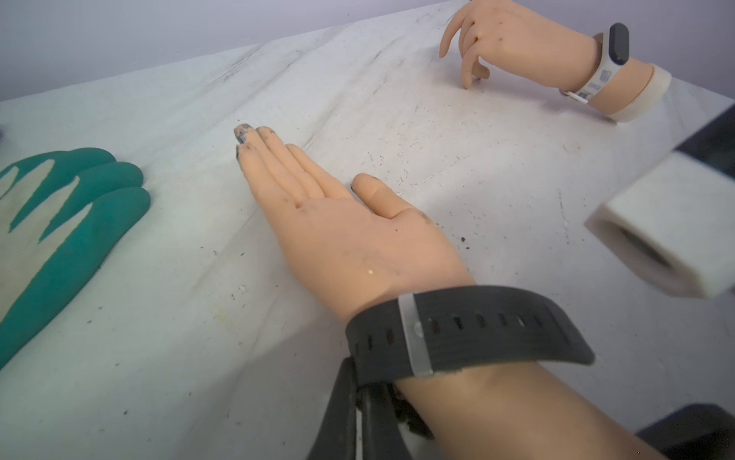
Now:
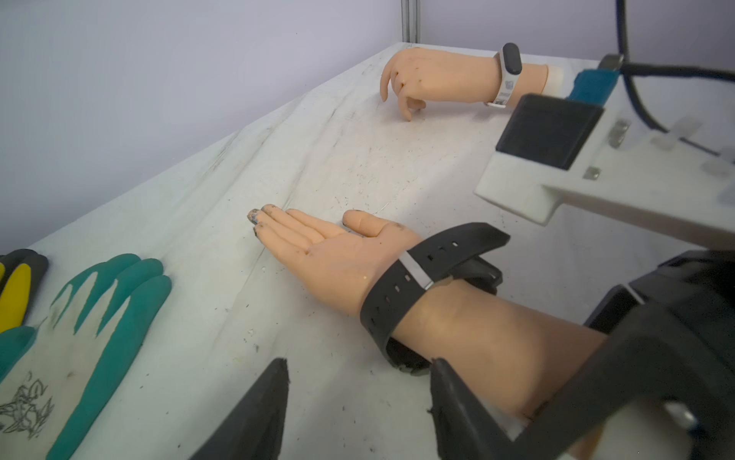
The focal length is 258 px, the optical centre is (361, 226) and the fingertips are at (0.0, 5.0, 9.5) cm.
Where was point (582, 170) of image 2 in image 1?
out of view
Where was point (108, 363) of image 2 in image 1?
[49, 281]
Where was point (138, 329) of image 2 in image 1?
[97, 248]
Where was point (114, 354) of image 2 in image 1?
[59, 271]
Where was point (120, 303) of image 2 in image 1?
[77, 208]
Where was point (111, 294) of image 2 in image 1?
[68, 194]
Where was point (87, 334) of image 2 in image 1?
[27, 237]
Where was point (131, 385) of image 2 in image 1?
[76, 316]
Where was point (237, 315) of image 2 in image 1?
[228, 262]
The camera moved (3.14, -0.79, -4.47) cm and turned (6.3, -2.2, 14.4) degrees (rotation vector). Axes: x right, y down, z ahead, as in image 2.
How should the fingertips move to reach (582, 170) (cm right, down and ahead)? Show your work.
Match in image 1: out of view, so can't triangulate
Depth by eye ≈ 9.6 cm
Right of the camera = (x − centre x) × depth ÷ focal length = (582 − 361) × 9.6 ÷ 258 = 8.2 cm
Down from the camera = (y − centre y) × depth ÷ focal length = (170 − 226) × 9.6 ÷ 258 = -2.1 cm
Offset = (right, down, depth) − fingertips = (8.2, -2.1, 9.6) − (0.0, 5.0, 9.5) = (8.2, -7.1, 0.1) cm
Between the fingers? no
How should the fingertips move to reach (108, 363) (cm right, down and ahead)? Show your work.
Match in image 1: (49, 281)
Lens distortion: small
With the camera's turn undone = (49, 281) rotated by (-6.3, 2.2, -14.4) degrees = (85, 384)
Parallax in x = 85 − 108 = -23 px
Pixels from centre = 85 − 361 = -276 px
Depth = (focal length × move right − pixels from centre × move ahead) ÷ parallax = (258 × 3.14 − (-276) × (-4.47)) ÷ (-23) = (810.12 − 1233.72) ÷ (-23) = -423.6 ÷ (-23) = 18.4 cm
Right of the camera ≈ -18.1 cm
Down from the camera ≈ 9.1 cm
Offset = (right, down, depth) − fingertips = (-18.1, 9.1, 18.4) − (0.0, 5.0, 9.5) = (-18.1, 4.1, 8.9) cm
Between the fingers? no
